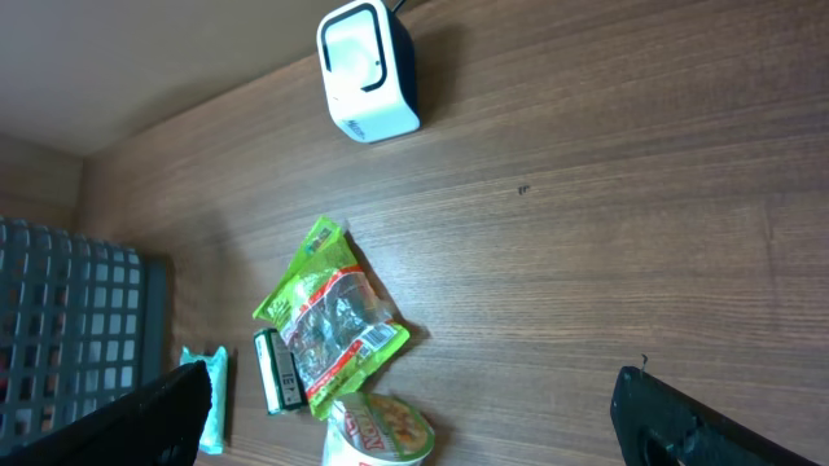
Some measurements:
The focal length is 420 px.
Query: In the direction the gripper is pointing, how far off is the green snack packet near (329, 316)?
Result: It's 28.7 centimetres.
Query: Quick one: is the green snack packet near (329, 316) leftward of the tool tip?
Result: Yes
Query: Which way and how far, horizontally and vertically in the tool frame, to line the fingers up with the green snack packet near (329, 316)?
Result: Go 8.6 centimetres left and 18.9 centimetres down.
